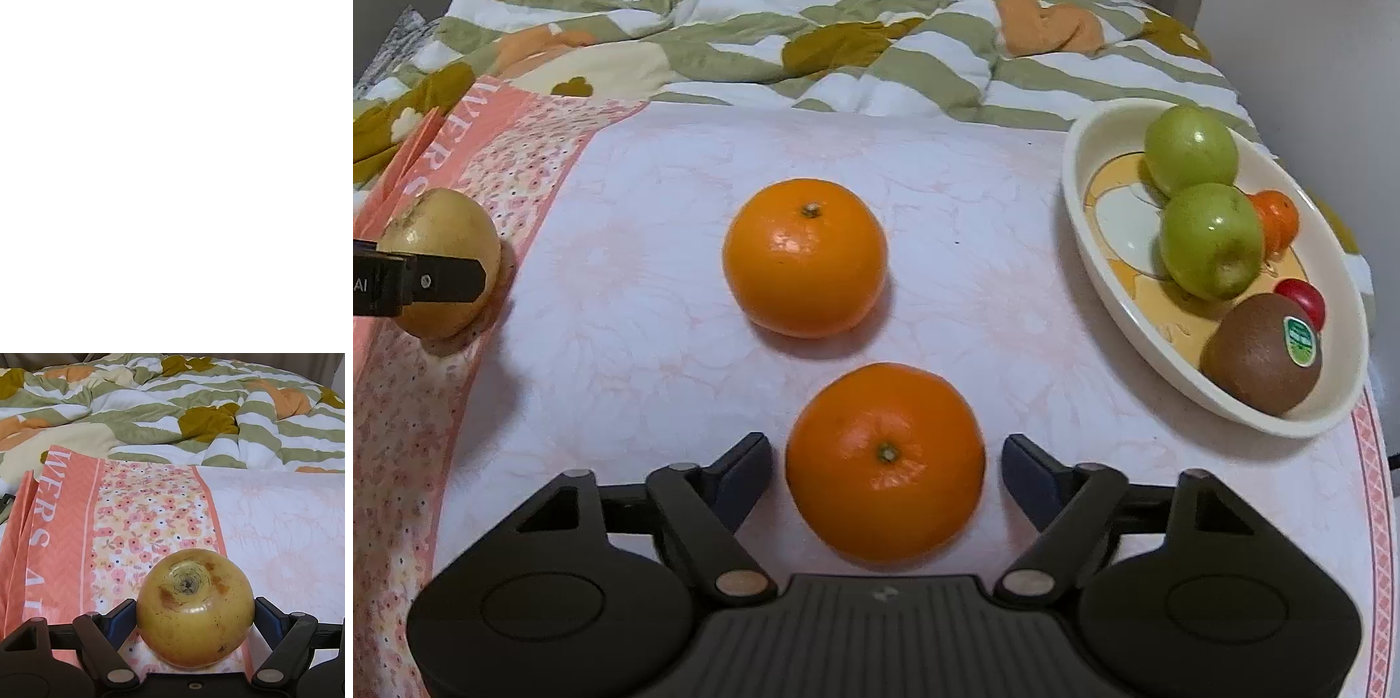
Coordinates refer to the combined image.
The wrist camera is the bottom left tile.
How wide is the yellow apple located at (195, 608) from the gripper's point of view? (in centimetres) Around 6.5 cm across.
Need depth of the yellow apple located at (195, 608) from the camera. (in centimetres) Maybe 12.0 cm.
